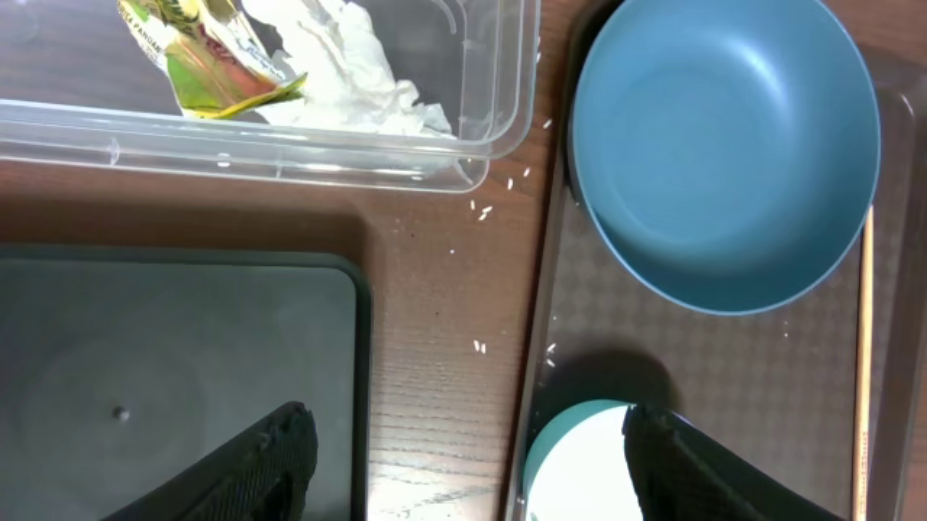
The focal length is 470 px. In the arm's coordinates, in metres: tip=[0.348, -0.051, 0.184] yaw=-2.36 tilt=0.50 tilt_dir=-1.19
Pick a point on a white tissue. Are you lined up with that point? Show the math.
White tissue: at (355, 100)
Going straight down, the gripper lands at: (398, 315)
Offset right in the image: about -0.025 m
Offset up in the image: about 0.108 m
Image right, in the arm's axes = (cos(yaw), sin(yaw)) = (cos(-2.36), sin(-2.36)) = (-0.710, -0.704)
Image up, in the arm's axes = (-sin(yaw), cos(yaw)) = (0.704, -0.710)
Move = offset right * image right + offset up * image up = -0.025 * (-0.710, -0.704) + 0.108 * (0.704, -0.710) = (0.094, -0.059) m
Goal = tip + move = (0.348, -0.051) + (0.094, -0.059) = (0.442, -0.110) m
Length of the move = sqrt(0.094^2 + (-0.059)^2) = 0.111 m
Lined up (within 0.02 m)? 0.111 >= 0.02, so no
